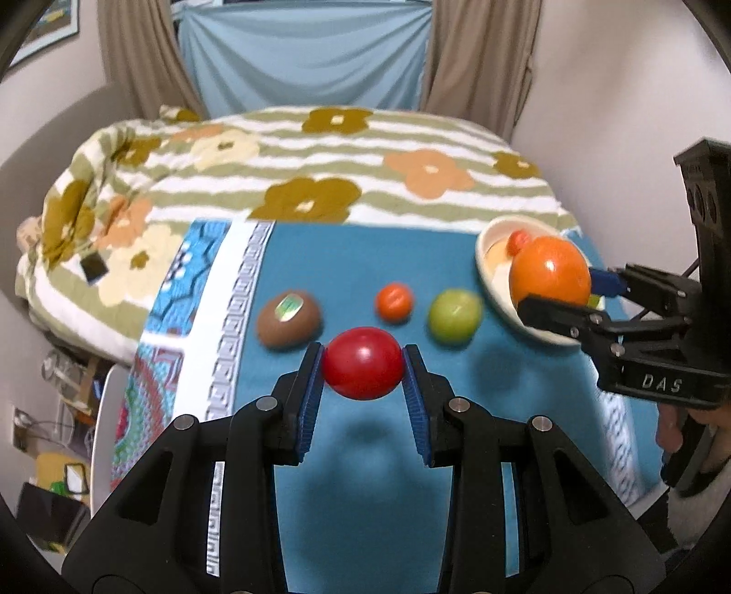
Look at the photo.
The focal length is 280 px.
dist the surface at (290, 236) to the surface at (259, 267) = 6.2 cm
the surface at (362, 512) z-depth = 16.8 cm
the surface at (394, 321) range from camera = 27.1 cm
lens-to-tomato @ (363, 363) distance = 10.3 cm
camera range to the surface at (250, 330) = 26.2 cm
the surface at (421, 103) distance from viewpoint = 126.2 cm
line length the surface at (362, 512) to the tomato @ (363, 363) = 16.7 cm
